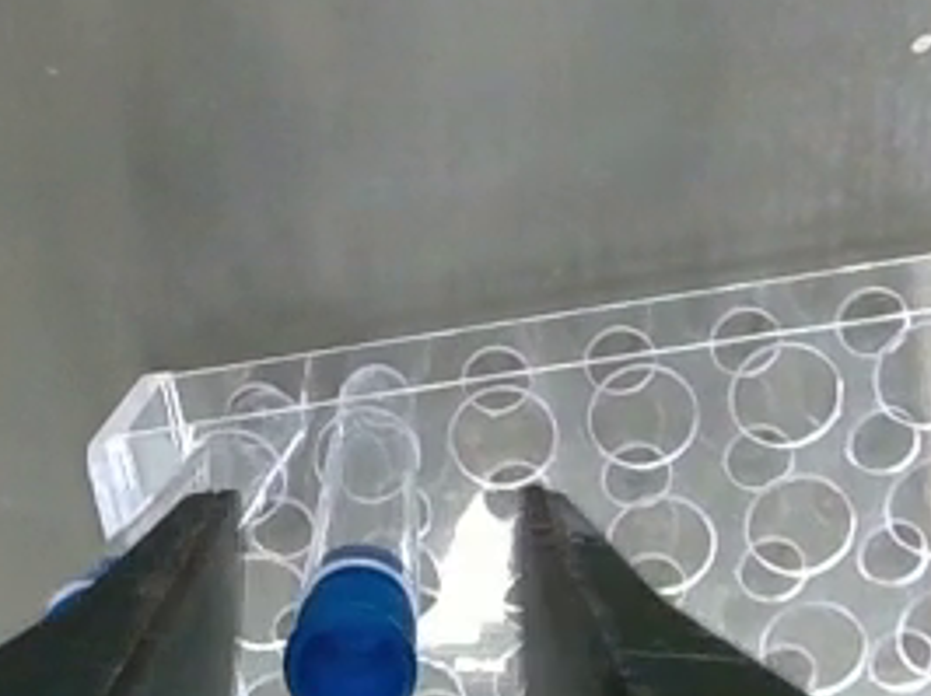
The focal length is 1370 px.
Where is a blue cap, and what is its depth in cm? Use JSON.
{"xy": [351, 648], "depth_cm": 13.3}
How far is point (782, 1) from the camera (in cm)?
19.9
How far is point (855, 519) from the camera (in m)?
0.22
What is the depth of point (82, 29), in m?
0.21
